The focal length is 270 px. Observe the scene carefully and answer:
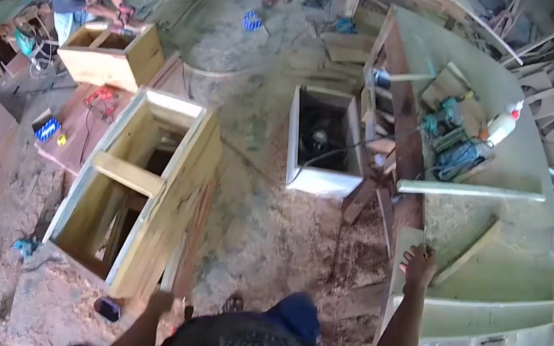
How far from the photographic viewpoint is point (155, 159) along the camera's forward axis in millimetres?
1353

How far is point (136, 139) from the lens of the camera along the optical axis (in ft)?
3.23

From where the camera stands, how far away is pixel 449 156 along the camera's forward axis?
0.80 metres

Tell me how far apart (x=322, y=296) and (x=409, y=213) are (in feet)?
2.33

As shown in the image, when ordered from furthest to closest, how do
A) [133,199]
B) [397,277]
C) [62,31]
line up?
[62,31], [133,199], [397,277]

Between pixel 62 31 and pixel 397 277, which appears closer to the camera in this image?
pixel 397 277

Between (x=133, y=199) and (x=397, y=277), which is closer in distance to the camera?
(x=397, y=277)

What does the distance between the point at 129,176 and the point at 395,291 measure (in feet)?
2.86

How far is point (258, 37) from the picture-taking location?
208.8 cm

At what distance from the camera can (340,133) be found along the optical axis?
1906mm

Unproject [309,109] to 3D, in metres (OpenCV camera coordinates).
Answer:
(0.209, -0.394, 1.617)

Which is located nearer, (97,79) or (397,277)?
(397,277)

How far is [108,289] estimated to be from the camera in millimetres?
609

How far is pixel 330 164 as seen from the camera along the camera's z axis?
1.84 meters

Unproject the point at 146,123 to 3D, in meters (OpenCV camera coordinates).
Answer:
(-0.550, -0.215, 1.024)

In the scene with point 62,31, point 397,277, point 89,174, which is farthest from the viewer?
point 62,31

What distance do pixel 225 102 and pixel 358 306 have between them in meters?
1.55

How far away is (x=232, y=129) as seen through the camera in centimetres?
168.2

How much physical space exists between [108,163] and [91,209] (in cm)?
22.7

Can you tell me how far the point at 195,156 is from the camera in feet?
2.88

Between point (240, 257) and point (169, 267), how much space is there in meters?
0.46

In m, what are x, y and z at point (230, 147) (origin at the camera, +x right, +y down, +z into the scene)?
(-0.281, -0.155, 1.620)

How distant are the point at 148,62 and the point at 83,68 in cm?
54.2
